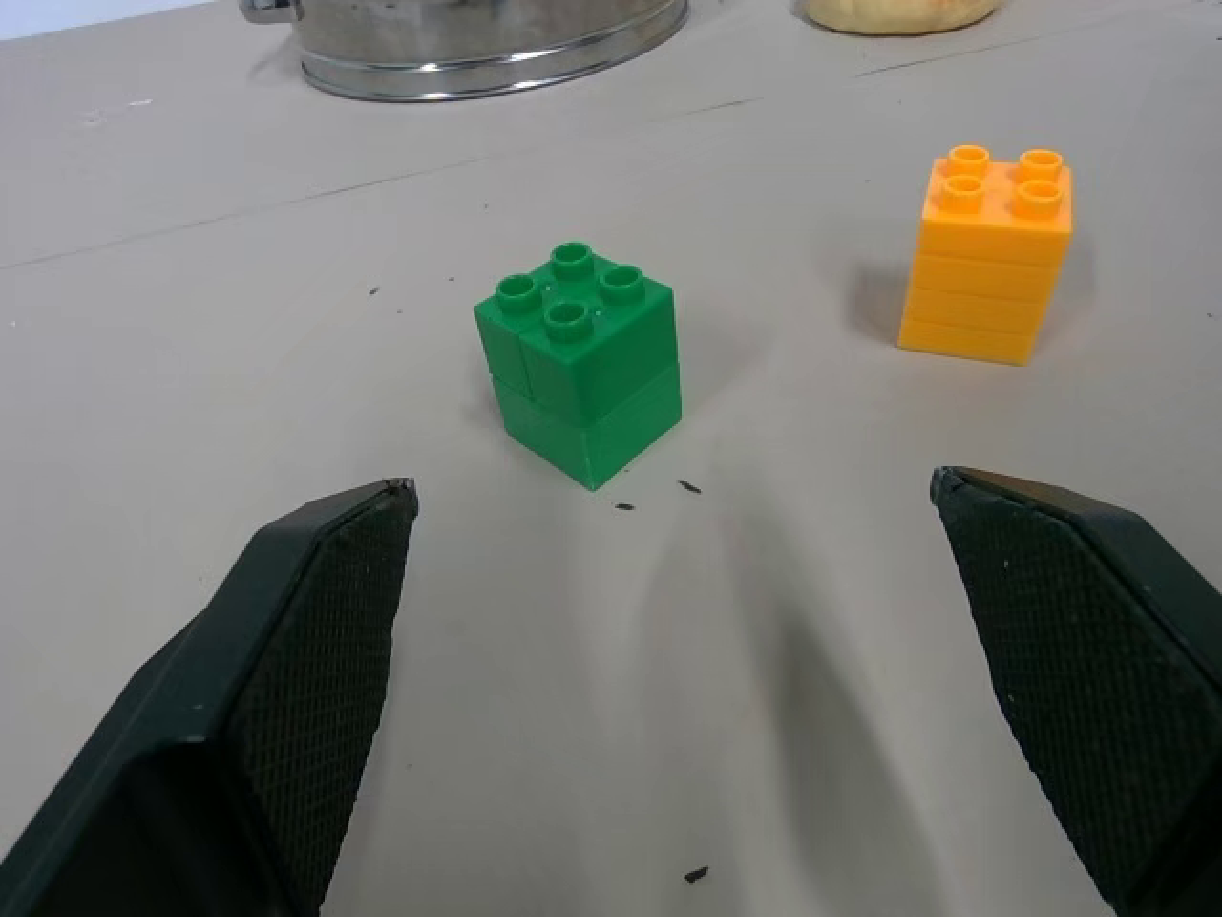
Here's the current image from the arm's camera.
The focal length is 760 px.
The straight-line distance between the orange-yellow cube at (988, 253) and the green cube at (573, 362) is 9.5 centimetres.
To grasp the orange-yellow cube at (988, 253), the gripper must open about 3.0 centimetres.
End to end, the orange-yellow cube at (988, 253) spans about 4.5 centimetres.
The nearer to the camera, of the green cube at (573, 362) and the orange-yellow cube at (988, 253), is the green cube.
